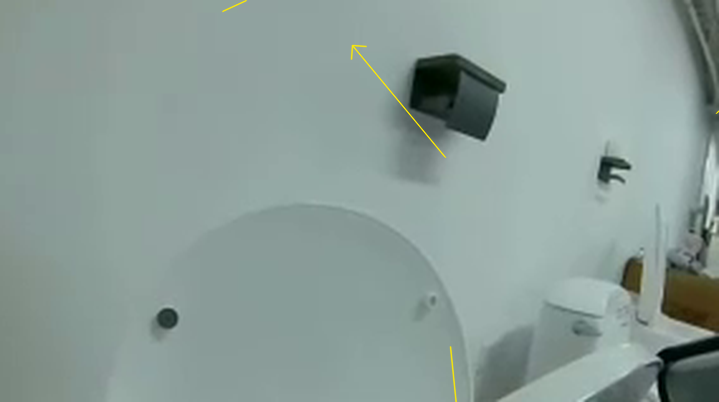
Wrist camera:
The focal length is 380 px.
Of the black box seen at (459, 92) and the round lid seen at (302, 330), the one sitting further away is the black box.
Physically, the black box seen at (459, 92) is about 0.18 m in length.
